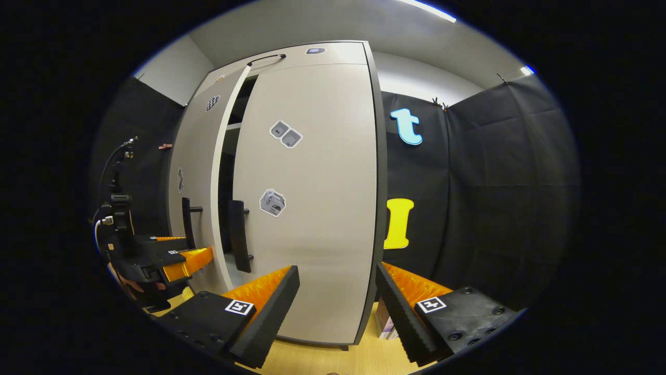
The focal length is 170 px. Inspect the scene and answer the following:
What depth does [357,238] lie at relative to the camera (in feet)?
0.808

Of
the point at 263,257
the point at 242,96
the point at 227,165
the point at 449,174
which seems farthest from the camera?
the point at 449,174

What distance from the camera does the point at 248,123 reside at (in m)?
0.245

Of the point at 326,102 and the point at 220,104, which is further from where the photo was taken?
the point at 326,102

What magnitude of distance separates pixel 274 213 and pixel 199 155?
15.9 centimetres

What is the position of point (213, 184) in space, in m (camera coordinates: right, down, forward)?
(-0.153, -0.010, 0.173)

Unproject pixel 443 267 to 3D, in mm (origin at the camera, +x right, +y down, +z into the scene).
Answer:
(492, 390, 566)

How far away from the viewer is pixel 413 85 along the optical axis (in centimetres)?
77.9

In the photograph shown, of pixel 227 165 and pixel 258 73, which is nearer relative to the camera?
pixel 258 73

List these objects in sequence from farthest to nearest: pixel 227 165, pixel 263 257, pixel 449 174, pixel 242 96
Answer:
1. pixel 449 174
2. pixel 227 165
3. pixel 242 96
4. pixel 263 257

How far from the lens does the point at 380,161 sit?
0.818 feet

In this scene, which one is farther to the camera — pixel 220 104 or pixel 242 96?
pixel 242 96

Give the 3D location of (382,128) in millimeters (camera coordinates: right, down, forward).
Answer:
(79, -117, 250)

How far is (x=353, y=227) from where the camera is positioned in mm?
246

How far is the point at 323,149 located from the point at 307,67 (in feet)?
0.698

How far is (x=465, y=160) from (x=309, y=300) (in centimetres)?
79.2

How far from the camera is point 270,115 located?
245mm

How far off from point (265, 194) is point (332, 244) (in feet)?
0.447

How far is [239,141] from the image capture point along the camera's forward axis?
244mm

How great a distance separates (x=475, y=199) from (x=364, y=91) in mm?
620

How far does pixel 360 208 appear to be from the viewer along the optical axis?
0.809 ft

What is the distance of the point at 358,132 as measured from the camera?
0.246 meters

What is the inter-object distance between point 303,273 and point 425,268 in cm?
63.6
